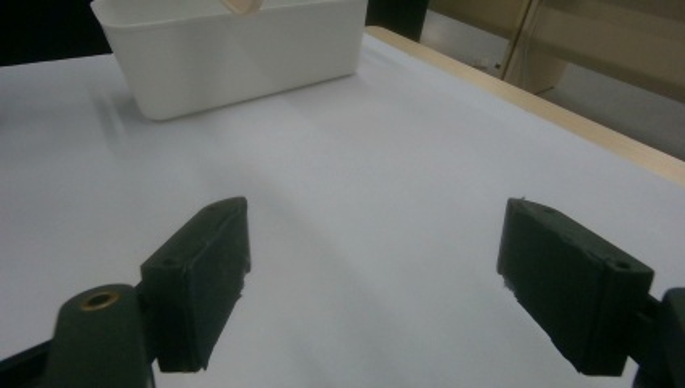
(1) Order the spot at (209,253) and the spot at (501,354) by distance to the camera: which is closest?
Solution: The spot at (209,253).
(2) Which lies at a shorter distance from the camera: the spot at (456,81) or the spot at (569,49)?
Solution: The spot at (456,81).
(3) From the camera, how far is the spot at (559,244)? Roughly is fine.
Solution: Roughly 77 mm.
(4) The spot at (188,286) — depth? Roughly is fine.
Solution: Roughly 63 mm.
